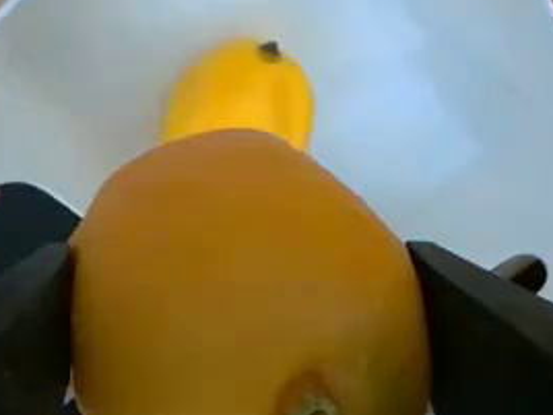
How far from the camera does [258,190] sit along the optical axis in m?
0.10

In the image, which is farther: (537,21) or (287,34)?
(287,34)

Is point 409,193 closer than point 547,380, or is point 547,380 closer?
point 547,380

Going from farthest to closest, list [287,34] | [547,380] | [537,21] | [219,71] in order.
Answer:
[287,34] > [219,71] > [537,21] > [547,380]

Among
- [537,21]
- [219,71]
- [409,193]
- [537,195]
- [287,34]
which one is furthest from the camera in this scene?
[409,193]

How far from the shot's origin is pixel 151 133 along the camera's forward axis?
0.24 m

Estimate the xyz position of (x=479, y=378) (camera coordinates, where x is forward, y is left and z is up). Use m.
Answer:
(0.091, -0.025, -0.021)

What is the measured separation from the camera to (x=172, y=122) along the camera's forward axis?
224mm

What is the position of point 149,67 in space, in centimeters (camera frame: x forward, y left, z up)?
(23.0, 4.5, 4.9)

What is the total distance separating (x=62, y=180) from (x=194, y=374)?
135 millimetres

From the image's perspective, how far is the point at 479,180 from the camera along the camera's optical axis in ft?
0.94

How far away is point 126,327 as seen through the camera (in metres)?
0.09

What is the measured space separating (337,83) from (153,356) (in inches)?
7.20

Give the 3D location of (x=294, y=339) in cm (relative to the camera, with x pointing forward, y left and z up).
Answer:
(8.5, -0.2, -1.6)

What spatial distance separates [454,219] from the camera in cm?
29.5

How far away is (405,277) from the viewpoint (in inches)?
3.85

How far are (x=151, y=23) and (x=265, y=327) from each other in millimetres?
162

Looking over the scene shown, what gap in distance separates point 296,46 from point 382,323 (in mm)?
166

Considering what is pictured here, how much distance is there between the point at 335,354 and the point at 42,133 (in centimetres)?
15.6

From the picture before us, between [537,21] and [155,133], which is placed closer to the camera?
[537,21]

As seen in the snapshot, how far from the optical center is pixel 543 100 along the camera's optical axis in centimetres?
26.0

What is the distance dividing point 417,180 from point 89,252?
20.9 cm

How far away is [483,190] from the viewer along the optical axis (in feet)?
0.94
